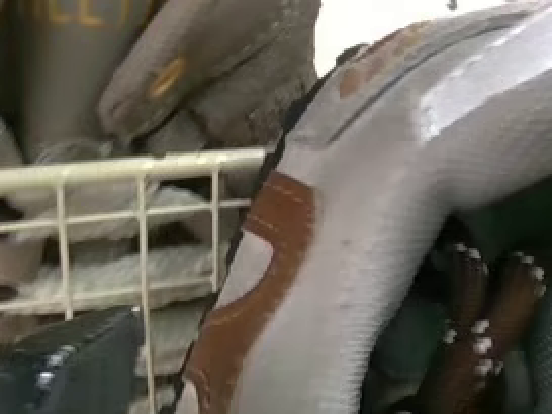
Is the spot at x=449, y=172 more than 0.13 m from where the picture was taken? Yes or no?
No
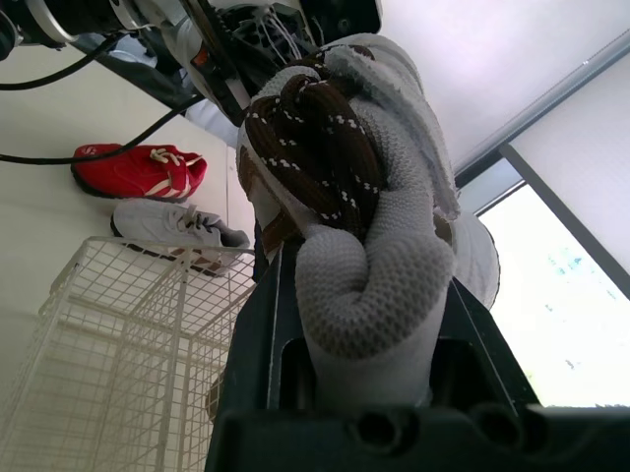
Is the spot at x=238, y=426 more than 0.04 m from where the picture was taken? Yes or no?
Yes
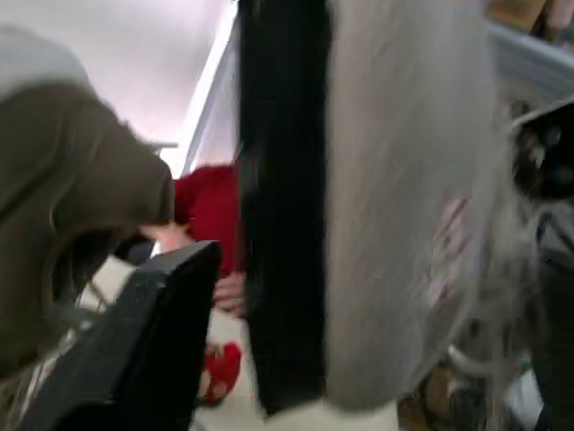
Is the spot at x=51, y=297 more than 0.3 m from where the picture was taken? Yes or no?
No
